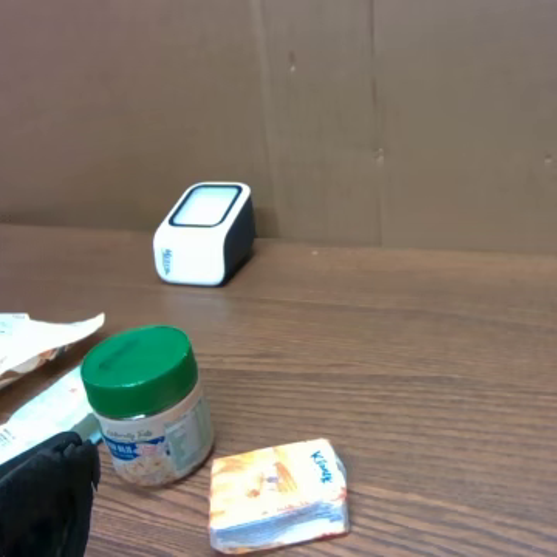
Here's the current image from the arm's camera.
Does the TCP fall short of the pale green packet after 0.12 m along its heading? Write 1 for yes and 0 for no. 1
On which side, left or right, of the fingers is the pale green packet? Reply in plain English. I'm going with left.
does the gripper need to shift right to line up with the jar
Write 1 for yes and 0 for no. 0
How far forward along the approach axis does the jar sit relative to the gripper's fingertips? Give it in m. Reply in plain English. 0.162 m more.
